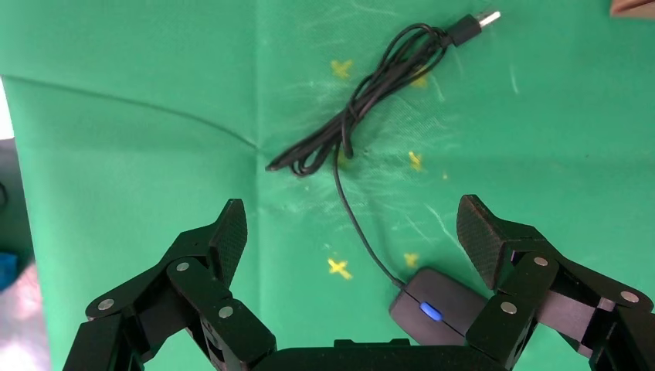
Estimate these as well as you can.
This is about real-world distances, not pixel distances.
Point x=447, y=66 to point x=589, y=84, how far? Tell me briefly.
Just about 11.4 centimeters.
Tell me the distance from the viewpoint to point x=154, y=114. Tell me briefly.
Its depth is about 22.6 centimeters.
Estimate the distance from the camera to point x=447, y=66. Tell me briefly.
Roughly 23.8 centimeters.
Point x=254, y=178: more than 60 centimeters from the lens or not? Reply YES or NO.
NO
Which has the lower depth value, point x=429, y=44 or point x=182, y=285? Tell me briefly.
The closer one is point x=182, y=285.
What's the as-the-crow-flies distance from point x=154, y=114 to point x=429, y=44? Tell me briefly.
About 19.1 centimeters, straight-line.
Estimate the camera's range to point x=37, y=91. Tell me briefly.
I'd say 21.6 centimeters.
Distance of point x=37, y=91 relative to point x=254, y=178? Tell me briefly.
Approximately 14.9 centimeters.
